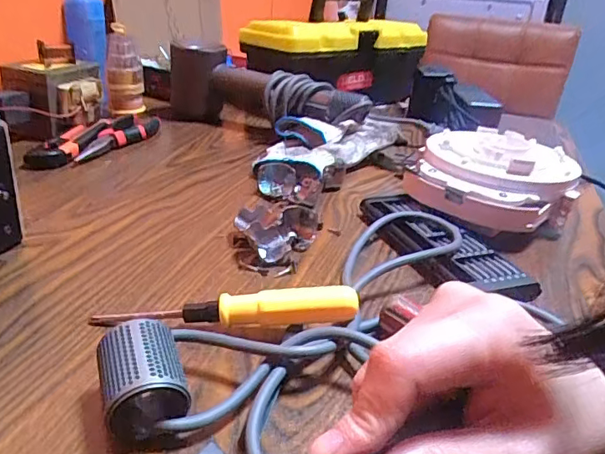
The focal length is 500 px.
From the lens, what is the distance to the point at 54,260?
35.9cm

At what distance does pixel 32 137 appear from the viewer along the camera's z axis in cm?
55.8

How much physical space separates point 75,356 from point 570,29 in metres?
1.395

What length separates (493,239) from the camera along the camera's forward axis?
45.2 cm

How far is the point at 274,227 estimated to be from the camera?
0.403 meters

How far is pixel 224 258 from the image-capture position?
38.7 cm

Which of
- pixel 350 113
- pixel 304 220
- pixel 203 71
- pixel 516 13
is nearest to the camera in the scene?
pixel 304 220

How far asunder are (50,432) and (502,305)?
0.683 ft

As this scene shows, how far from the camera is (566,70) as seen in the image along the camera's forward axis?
1284mm

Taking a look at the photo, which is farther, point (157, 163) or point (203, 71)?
point (203, 71)

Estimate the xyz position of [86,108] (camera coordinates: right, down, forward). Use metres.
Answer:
(-0.257, -0.141, 0.587)

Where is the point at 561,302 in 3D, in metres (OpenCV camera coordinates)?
(0.189, 0.055, 0.379)

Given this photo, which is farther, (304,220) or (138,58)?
(138,58)

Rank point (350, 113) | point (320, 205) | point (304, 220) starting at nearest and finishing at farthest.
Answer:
point (304, 220) → point (320, 205) → point (350, 113)

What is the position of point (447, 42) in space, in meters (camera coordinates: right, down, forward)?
(0.347, -0.442, 1.226)

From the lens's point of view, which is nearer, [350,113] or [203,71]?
[350,113]

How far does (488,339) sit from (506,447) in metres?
0.037

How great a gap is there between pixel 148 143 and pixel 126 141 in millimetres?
25

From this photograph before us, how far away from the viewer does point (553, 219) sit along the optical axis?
469 mm

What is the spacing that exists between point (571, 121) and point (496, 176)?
1.170 metres

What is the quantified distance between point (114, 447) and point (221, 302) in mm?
97

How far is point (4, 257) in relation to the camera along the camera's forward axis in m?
0.352

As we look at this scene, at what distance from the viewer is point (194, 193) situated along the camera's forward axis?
1.596 feet
